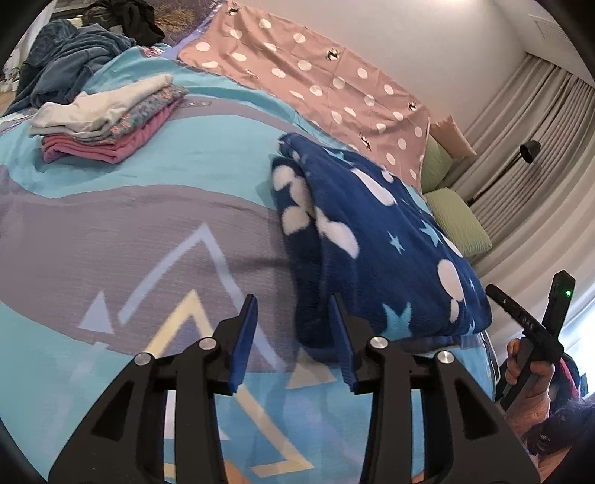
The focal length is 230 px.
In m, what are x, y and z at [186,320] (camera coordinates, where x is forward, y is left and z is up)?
(0.130, 0.069, -0.050)

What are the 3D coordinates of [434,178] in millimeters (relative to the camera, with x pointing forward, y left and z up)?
(1337, -978, 445)

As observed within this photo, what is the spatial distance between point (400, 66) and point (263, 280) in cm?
154.7

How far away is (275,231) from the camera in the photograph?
21.3 cm

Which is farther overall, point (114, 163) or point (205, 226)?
point (114, 163)

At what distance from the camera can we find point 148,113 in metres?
0.28

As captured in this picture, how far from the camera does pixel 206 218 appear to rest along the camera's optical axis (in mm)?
187

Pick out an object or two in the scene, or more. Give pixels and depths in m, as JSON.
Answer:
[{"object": "pink polka-dot sheet", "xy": [312, 86], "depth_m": 0.888}, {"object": "turquoise-and-grey bedspread", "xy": [156, 223], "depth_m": 0.169}, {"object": "navy fleece garment", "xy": [376, 238], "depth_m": 0.181}]

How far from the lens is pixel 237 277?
16.3 cm

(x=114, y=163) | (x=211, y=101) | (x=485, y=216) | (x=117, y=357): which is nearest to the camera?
(x=117, y=357)

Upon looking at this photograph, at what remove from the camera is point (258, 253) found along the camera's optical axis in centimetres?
18.6

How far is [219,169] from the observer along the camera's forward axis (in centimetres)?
24.2

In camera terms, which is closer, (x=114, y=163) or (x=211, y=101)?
(x=114, y=163)

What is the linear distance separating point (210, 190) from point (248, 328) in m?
0.16

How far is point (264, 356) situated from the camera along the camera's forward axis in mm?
131

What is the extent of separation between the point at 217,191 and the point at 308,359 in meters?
0.17

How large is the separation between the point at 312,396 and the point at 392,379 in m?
0.09

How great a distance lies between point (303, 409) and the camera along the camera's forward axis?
0.380 ft
